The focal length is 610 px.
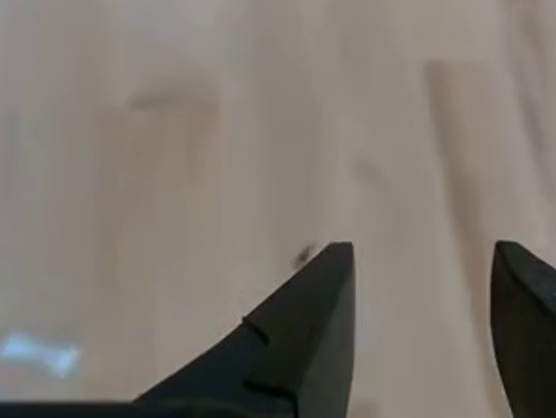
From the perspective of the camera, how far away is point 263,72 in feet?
0.838

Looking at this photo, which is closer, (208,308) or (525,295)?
(525,295)

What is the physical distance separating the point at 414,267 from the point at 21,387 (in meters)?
0.142

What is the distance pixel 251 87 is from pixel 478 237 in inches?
4.36

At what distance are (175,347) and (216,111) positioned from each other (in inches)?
3.60

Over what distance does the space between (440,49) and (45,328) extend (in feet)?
0.625

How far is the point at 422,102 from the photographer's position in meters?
0.255

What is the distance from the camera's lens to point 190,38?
0.258 meters

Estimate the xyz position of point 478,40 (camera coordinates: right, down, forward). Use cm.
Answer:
(9.1, -7.7, 26.4)

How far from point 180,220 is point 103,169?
35 mm

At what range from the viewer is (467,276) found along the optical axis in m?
0.234

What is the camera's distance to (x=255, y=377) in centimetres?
6.4

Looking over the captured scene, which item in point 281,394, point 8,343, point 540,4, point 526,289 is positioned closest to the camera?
point 281,394

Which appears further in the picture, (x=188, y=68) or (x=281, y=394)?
(x=188, y=68)

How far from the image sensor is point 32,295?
228mm

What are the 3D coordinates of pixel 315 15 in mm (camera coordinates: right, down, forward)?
(17, -84, 264)

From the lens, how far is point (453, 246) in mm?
238

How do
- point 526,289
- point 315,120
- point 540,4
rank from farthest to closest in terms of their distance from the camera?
point 540,4
point 315,120
point 526,289

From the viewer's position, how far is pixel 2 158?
241mm

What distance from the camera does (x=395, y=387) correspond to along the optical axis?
0.730 feet

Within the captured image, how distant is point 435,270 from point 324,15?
0.394 feet

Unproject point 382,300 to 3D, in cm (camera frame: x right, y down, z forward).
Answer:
(4.0, 3.5, 23.1)

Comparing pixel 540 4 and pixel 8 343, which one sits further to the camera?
pixel 540 4
